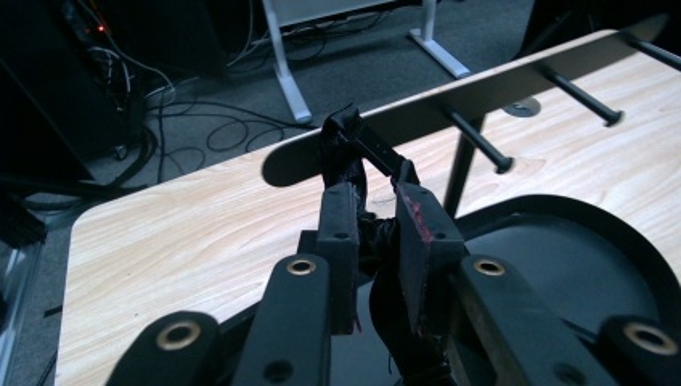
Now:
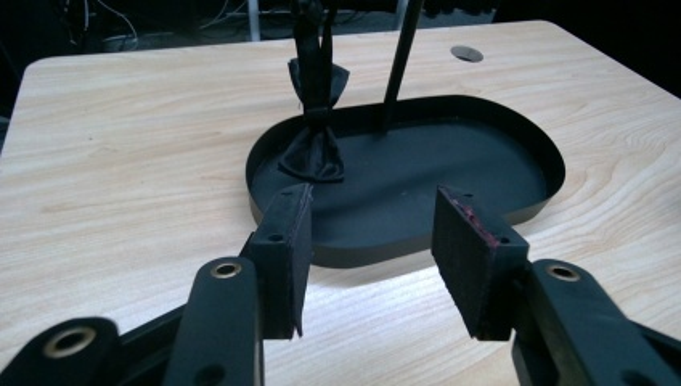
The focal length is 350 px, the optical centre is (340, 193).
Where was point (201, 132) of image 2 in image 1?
[243, 286]
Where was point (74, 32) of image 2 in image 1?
[119, 100]
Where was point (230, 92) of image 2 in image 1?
[266, 221]
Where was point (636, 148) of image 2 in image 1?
out of view
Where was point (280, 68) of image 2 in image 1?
hidden
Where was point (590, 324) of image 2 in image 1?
on the gripper
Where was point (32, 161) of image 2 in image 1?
[87, 355]
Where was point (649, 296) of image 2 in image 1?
out of view
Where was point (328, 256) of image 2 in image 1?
out of view
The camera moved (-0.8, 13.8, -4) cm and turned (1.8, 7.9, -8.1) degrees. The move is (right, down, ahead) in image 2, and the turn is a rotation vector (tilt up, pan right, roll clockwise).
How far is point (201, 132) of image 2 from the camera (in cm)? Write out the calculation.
Match in image 1: (243, 286)
Lens distortion: small
Without the rotation = (243, 286) rotated by (-1.8, -7.9, 8.1) degrees = (174, 284)
Parallax in y = 284 - 132 = 152 px
Pixels from centre = 284 - 193 = 91 px
Depth = (focal length * move down - pixels from centre * move ahead) / parallax = (350 * 13.8 - 91 * (-4)) / 152 = (4830 - (-364)) / 152 = 5194 / 152 = 34.2 cm
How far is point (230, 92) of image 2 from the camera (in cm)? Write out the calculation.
Match in image 1: (266, 221)
Lens distortion: small
Without the rotation = (266, 221) rotated by (-1.8, -7.9, 8.1) degrees = (209, 219)
Parallax in y = 219 - 92 = 127 px
Pixels from centre = 219 - 193 = 26 px
Depth = (focal length * move down - pixels from centre * move ahead) / parallax = (350 * 13.8 - 26 * (-4)) / 127 = (4830 - (-104)) / 127 = 4934 / 127 = 38.9 cm
